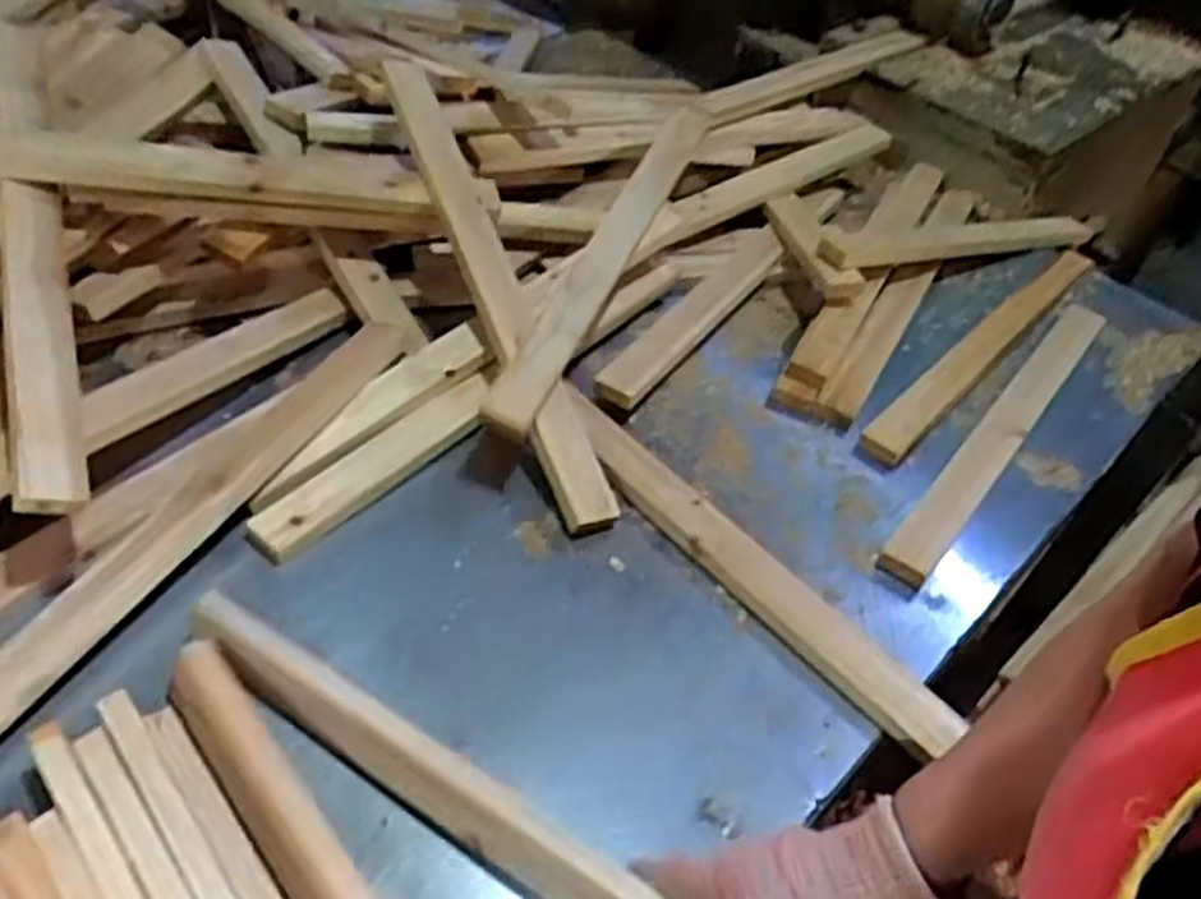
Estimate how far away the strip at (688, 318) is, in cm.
96.3
